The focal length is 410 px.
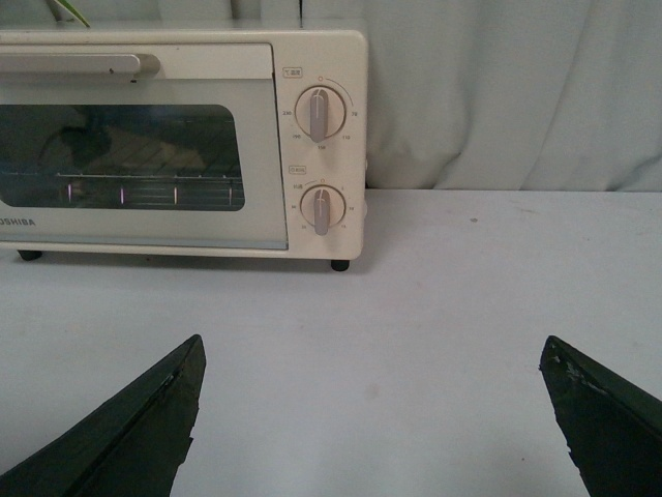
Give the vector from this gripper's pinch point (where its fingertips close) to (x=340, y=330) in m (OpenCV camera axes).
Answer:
(-0.001, 0.038, 0.223)

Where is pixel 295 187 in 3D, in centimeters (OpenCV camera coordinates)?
(-2.8, -5.1, 32.3)

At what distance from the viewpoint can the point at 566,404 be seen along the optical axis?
0.089m

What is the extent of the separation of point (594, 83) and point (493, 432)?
405 millimetres

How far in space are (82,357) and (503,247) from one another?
15.38 inches

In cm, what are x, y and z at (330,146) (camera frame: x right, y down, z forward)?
(-0.1, -7.8, 30.2)

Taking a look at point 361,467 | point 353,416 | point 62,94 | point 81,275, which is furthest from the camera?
point 81,275

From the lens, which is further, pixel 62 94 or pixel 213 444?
pixel 62 94

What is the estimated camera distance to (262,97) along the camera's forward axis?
28.9cm

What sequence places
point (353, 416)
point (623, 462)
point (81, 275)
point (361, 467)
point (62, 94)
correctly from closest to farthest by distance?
point (623, 462) → point (361, 467) → point (353, 416) → point (62, 94) → point (81, 275)

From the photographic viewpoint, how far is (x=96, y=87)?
290mm

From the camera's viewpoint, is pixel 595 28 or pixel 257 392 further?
pixel 595 28

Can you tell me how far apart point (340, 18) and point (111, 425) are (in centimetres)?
44.6

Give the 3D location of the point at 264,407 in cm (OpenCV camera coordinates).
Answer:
(-4.3, 9.8, 26.3)

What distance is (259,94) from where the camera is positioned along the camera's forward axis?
287 millimetres

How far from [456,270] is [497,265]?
4.2 centimetres

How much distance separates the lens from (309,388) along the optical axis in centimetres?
27.5

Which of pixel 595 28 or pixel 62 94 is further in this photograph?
pixel 595 28

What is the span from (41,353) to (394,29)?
43.5 cm

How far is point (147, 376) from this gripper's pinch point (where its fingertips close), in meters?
0.048

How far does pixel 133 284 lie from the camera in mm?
376

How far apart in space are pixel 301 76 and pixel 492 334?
237mm

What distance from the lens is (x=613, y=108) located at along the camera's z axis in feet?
1.526

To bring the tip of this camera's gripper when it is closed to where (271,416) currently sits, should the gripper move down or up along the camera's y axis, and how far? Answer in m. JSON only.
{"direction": "down", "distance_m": 0.080}

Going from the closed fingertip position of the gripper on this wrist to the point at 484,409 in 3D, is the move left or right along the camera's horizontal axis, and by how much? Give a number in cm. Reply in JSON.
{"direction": "right", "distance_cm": 8.9}

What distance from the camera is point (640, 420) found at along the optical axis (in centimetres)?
7.1

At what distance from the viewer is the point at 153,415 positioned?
2.96 inches
